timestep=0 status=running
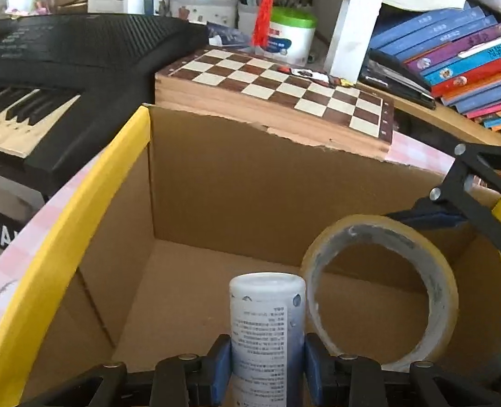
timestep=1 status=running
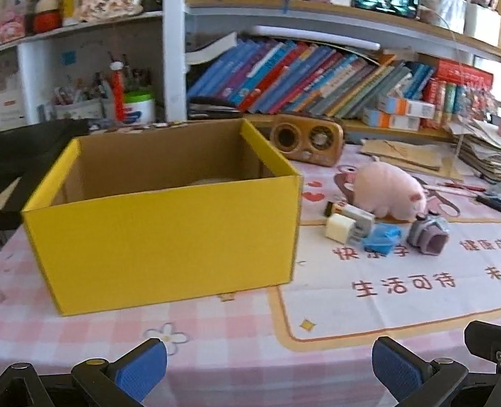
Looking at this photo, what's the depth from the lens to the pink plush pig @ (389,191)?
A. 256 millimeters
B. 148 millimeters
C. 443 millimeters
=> C. 443 millimeters
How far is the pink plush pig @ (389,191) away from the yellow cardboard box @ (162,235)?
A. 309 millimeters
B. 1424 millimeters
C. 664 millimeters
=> A. 309 millimeters
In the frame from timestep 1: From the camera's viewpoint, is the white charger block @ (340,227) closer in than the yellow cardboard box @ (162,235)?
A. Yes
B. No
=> B. No
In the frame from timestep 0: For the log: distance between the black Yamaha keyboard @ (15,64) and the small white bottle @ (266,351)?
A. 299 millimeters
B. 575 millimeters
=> B. 575 millimeters
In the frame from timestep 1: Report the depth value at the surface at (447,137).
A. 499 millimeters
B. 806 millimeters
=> B. 806 millimeters
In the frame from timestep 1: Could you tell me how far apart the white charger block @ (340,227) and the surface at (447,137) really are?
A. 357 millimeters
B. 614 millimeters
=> B. 614 millimeters
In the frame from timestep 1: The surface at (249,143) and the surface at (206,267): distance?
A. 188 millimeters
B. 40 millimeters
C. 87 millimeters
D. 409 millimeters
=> A. 188 millimeters
